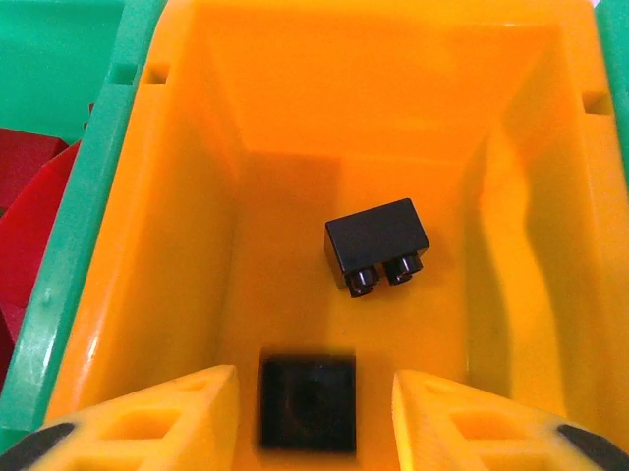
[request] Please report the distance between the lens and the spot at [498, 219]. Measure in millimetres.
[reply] 137
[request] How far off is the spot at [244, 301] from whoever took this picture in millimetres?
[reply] 155
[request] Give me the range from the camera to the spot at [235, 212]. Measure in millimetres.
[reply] 164
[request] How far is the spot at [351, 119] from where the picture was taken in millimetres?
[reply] 149
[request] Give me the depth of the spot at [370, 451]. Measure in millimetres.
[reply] 139
